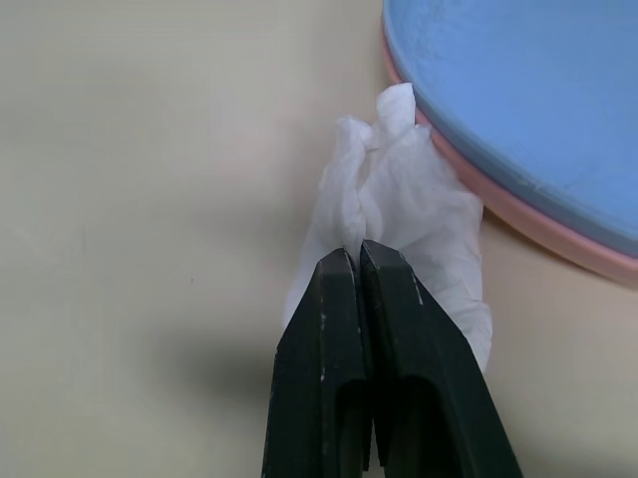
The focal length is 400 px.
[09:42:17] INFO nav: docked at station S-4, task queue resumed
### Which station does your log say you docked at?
Station S-4

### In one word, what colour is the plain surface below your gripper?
Beige

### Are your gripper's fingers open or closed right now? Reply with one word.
Closed

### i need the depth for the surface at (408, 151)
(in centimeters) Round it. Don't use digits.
Eleven centimetres

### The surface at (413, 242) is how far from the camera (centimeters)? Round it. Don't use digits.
Ten centimetres

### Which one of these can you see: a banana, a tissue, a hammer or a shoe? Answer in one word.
Tissue

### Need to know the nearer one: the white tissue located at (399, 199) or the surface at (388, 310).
The surface at (388, 310)

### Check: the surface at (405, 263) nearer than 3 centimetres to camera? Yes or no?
No

